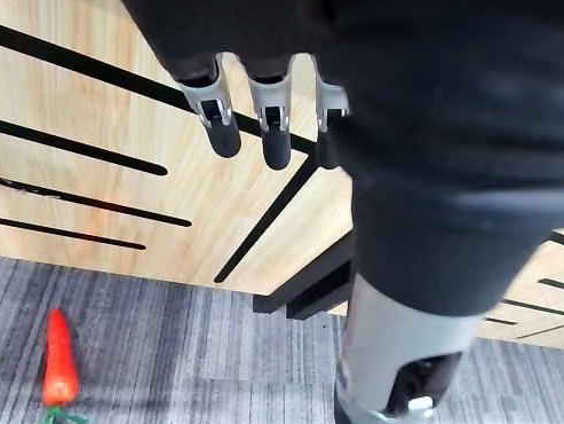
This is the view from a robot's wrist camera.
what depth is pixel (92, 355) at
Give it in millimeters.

593 millimeters

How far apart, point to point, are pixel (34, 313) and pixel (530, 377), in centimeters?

127.7 centimeters

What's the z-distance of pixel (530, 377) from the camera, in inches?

38.1 inches

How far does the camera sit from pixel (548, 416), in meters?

0.920 meters

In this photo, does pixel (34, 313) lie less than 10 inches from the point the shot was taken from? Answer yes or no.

no

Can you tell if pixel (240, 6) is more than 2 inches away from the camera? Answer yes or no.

yes

